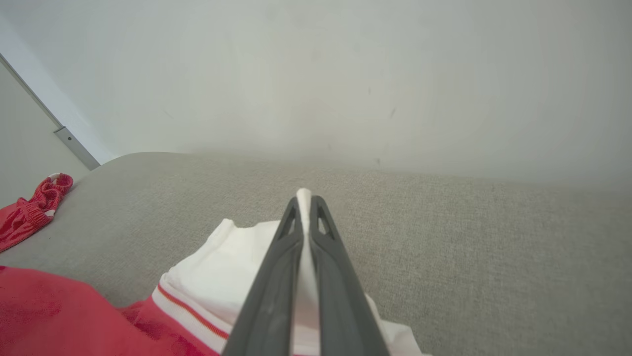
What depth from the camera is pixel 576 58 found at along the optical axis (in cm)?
22.8

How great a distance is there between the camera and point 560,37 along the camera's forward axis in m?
0.223

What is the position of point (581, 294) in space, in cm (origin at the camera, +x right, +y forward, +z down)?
(13.3, 11.2, 5.8)

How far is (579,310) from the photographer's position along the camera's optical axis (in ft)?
0.353

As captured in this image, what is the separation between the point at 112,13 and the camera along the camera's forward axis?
0.437 m

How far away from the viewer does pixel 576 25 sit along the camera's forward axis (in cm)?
21.2

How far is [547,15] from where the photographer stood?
21.7 centimetres

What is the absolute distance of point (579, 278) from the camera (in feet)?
0.388

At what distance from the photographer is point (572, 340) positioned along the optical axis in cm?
10.0

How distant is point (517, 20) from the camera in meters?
0.229
